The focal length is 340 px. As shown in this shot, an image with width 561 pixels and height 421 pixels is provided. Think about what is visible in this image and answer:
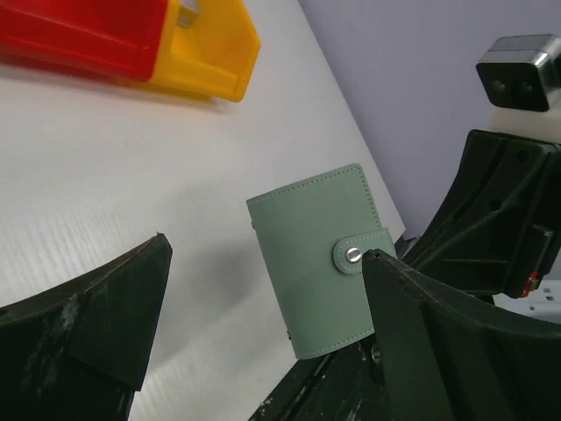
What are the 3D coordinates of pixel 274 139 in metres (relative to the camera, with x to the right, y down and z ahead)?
(-0.011, -0.103, 0.475)

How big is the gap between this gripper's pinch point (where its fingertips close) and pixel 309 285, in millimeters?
65

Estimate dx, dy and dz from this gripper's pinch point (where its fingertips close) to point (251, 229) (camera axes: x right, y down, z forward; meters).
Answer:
(-0.028, -0.003, 0.221)

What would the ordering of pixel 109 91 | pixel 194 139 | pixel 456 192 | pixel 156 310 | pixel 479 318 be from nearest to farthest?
pixel 479 318, pixel 156 310, pixel 456 192, pixel 109 91, pixel 194 139

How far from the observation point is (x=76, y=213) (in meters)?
0.24

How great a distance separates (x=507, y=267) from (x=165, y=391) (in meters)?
0.25

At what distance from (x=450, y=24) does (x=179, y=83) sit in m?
0.59

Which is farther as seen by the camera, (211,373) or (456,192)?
(211,373)

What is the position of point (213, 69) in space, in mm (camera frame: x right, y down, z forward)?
(-70, -146, 344)

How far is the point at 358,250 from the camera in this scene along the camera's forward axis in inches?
8.09

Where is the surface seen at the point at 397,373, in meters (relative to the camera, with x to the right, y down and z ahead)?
(0.037, 0.051, 0.109)

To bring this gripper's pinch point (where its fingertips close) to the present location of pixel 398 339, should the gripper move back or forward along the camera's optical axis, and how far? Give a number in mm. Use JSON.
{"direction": "back", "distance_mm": 41}

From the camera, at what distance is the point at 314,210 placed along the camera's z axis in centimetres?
20.7

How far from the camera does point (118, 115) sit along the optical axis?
294mm

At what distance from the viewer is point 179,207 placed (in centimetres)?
30.8

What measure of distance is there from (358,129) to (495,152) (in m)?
0.56

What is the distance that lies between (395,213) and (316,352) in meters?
0.59

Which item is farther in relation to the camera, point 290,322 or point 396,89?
point 396,89

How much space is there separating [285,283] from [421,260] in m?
0.09

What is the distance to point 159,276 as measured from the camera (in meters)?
0.14

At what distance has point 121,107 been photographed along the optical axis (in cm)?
29.8

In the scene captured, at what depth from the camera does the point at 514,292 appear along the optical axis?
22.4cm

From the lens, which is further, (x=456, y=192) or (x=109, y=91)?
(x=109, y=91)

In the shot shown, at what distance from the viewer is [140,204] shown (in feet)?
0.92

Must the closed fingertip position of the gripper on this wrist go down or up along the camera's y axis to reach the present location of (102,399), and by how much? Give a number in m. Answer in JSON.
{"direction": "down", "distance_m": 0.031}

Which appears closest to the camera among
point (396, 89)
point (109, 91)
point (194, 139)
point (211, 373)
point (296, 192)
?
point (296, 192)

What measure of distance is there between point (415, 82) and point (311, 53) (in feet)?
0.73
